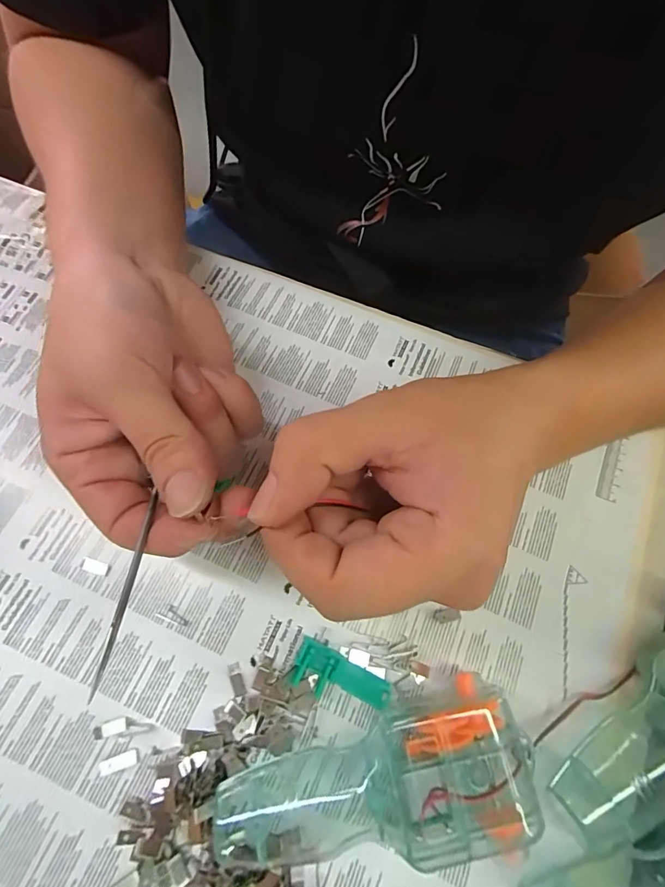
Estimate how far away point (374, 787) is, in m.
0.162
